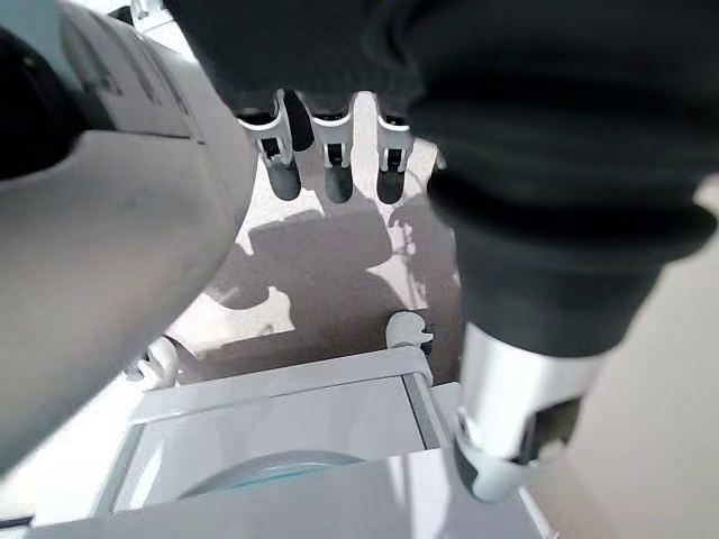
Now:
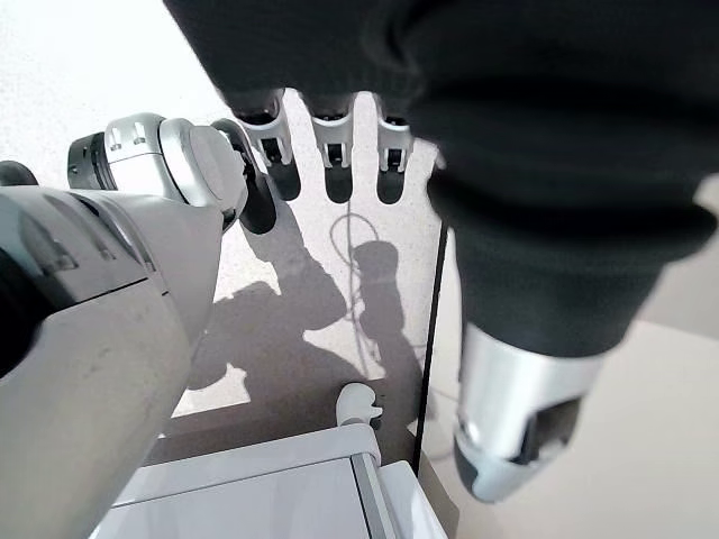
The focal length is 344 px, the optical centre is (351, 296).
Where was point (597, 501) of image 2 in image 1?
[676, 407]
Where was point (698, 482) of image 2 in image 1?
out of view
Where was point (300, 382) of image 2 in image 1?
[349, 309]
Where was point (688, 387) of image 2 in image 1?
out of view
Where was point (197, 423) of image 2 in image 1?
[256, 348]
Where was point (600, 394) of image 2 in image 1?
[691, 289]
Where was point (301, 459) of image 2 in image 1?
[354, 377]
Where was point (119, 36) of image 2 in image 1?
out of view
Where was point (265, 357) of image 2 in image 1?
[314, 285]
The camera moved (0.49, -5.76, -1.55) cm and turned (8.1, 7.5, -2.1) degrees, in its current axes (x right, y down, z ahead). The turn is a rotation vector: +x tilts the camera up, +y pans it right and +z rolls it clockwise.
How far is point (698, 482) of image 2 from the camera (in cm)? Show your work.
Match in image 1: out of view, so can't triangulate
Depth ~ 32.0 cm
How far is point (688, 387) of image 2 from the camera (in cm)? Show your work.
Match in image 1: out of view, so can't triangulate
Depth ~ 32.6 cm
